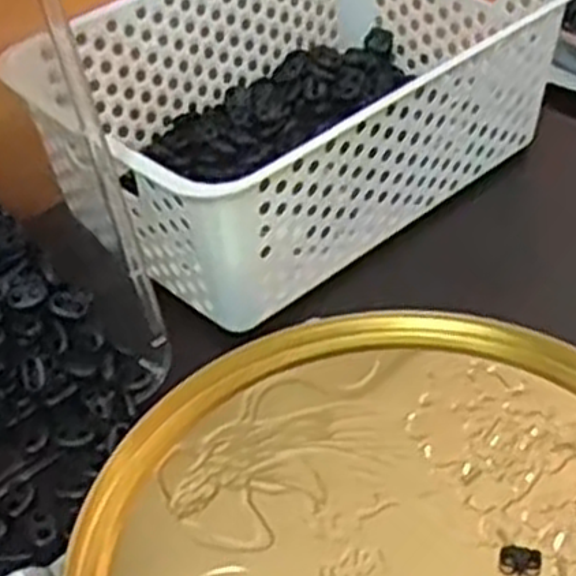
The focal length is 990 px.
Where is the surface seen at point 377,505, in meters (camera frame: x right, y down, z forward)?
(0.042, 0.101, 0.457)

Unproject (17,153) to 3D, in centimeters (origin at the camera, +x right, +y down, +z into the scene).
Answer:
(-16.3, -8.0, 60.5)

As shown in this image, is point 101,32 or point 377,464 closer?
point 377,464

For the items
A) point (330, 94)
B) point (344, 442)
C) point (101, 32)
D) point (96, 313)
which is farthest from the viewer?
point (330, 94)

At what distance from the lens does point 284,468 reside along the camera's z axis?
47.7 cm

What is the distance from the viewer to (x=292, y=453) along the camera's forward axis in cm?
48.3

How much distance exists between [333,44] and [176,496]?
416mm

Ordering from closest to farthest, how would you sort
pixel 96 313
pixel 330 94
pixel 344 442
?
pixel 344 442, pixel 96 313, pixel 330 94

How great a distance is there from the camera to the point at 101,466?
48.6cm

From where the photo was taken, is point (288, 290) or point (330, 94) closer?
point (288, 290)

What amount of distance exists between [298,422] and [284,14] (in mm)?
345

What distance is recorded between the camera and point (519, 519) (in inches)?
17.61

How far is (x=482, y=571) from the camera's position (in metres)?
0.430

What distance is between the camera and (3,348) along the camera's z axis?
1.710 feet

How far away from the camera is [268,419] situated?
1.642 feet

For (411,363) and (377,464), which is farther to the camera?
(411,363)

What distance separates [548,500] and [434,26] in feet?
1.277

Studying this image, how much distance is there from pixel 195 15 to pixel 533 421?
0.356 meters

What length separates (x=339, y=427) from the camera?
0.492 meters

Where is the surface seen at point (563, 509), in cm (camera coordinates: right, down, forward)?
(12.6, 10.2, 44.9)

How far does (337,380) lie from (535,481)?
0.114 m

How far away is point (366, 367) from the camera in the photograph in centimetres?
52.2

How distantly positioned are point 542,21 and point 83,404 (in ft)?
1.155
